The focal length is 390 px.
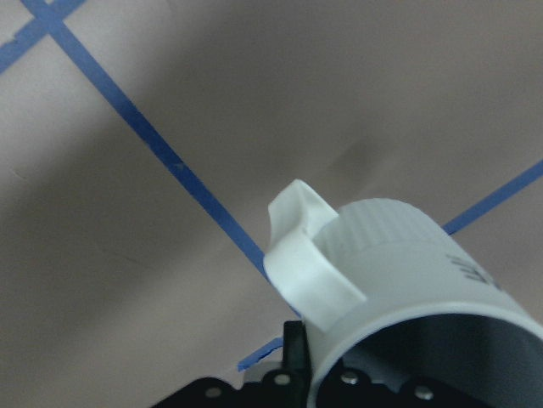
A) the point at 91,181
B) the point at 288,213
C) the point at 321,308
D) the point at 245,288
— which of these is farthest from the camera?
the point at 245,288

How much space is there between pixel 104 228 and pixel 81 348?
8.8 cm

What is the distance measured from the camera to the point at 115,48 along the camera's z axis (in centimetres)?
20.2

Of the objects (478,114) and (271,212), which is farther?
(478,114)

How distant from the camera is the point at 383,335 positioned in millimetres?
198

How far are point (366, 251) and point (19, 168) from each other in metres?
0.193

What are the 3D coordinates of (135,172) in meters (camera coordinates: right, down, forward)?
(-0.079, -0.018, 0.222)

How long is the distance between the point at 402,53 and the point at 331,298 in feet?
0.501

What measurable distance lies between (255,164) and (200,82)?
5.3 centimetres

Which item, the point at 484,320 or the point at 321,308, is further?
the point at 484,320

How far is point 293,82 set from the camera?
21.3 centimetres

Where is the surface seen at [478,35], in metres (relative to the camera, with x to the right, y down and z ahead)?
(0.110, -0.091, 0.213)

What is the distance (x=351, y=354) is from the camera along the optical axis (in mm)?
141

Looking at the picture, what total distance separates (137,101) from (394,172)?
151 millimetres

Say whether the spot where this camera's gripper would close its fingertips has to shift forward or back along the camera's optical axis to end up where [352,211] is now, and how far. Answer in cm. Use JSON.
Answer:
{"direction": "forward", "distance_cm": 2.7}

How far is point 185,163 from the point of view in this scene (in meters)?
0.223

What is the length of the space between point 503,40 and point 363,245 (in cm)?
15.3

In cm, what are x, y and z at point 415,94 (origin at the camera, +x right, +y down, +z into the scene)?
(7.9, -6.1, 22.0)

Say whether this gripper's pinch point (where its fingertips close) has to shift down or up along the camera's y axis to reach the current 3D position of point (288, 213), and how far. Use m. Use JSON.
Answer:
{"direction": "up", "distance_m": 0.054}

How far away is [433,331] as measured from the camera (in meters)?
0.171

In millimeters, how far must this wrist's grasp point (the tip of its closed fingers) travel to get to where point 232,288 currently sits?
98

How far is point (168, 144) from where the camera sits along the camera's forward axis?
219 mm

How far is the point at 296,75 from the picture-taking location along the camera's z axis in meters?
0.212

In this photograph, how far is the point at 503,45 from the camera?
21.6 cm

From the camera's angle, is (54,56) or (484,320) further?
(54,56)

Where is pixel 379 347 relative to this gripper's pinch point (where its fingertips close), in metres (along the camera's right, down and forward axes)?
(0.038, 0.011, 0.028)

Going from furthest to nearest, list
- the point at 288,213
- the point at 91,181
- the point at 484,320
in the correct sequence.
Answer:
the point at 91,181 > the point at 288,213 > the point at 484,320
